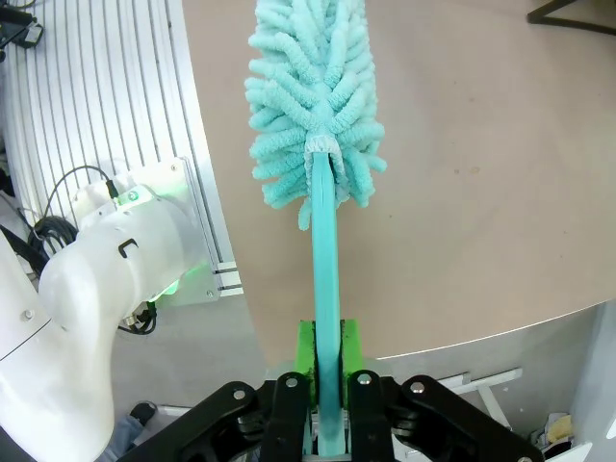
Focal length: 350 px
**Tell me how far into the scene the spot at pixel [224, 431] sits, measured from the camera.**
93 millimetres

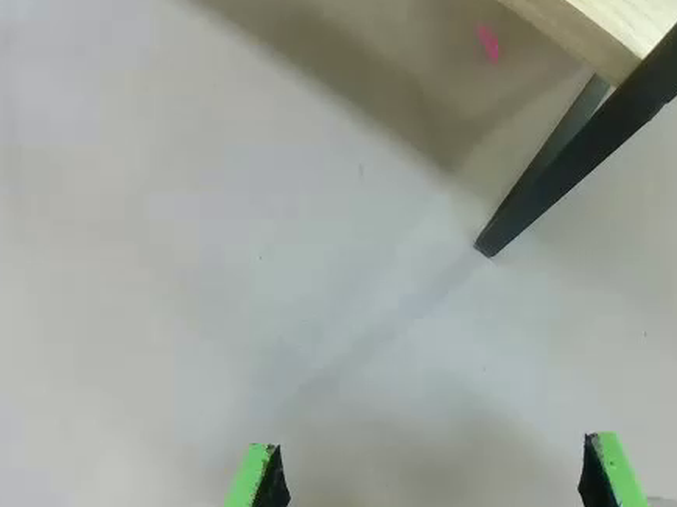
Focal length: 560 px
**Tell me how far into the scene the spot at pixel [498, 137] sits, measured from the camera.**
276 millimetres

